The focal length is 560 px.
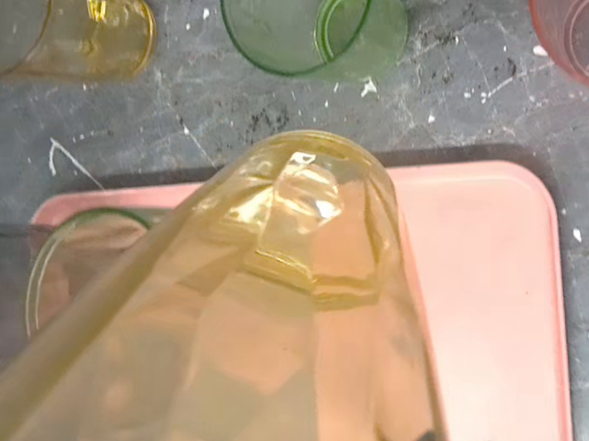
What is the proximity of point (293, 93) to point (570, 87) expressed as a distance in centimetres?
18.2

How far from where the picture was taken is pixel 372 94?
14.02 inches

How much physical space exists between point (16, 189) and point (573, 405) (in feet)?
1.42

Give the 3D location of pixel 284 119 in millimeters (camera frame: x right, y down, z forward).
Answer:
(-5, -64, 388)

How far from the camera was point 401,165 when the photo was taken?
349 millimetres

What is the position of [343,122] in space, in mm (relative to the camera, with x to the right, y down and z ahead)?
(32, -60, 367)

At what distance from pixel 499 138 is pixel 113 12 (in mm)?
259

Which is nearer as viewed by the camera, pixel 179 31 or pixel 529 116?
pixel 529 116

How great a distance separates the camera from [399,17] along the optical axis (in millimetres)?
314

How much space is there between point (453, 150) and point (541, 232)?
0.236 feet

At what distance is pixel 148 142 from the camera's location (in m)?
0.44

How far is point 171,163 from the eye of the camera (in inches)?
17.08

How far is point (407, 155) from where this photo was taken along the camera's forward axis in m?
0.35

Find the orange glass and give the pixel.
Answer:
(211, 385)

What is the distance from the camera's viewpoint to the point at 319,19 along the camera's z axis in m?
0.37

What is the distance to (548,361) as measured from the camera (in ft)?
1.01
